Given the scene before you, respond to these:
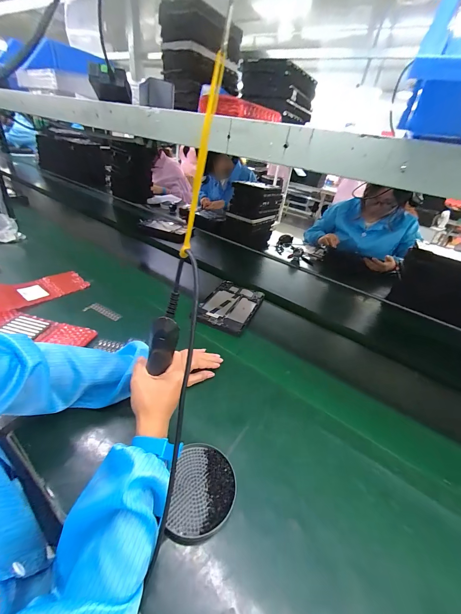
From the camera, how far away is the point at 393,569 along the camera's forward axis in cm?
32.0

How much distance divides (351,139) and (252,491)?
1.636 feet

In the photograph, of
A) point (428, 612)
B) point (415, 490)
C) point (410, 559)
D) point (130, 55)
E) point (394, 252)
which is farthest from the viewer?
point (130, 55)

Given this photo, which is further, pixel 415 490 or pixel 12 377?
pixel 415 490

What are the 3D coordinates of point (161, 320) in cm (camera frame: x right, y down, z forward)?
(-8.7, 1.7, 31.6)

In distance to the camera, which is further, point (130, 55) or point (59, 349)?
point (130, 55)

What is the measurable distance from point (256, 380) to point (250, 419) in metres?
0.097

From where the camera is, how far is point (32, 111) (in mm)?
722

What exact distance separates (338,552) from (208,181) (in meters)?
1.765

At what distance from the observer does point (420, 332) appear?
83.9 centimetres

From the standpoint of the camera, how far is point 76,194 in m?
1.598

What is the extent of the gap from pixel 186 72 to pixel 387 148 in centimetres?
85.0

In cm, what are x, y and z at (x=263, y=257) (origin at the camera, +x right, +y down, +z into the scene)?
(14.3, -21.7, 110.1)

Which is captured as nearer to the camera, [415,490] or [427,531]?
[427,531]

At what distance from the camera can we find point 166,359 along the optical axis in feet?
1.158

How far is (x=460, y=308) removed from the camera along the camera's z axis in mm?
845

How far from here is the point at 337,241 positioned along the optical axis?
120.3 cm

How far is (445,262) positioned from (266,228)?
719mm

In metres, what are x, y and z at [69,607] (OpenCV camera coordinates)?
(-0.144, 0.270, 0.226)

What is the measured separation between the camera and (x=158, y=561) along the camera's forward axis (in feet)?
0.995

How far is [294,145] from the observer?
35.0 cm

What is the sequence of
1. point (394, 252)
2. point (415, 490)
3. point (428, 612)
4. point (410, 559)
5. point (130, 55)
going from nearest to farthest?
point (428, 612)
point (410, 559)
point (415, 490)
point (394, 252)
point (130, 55)

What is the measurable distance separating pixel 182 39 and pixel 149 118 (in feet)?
1.872
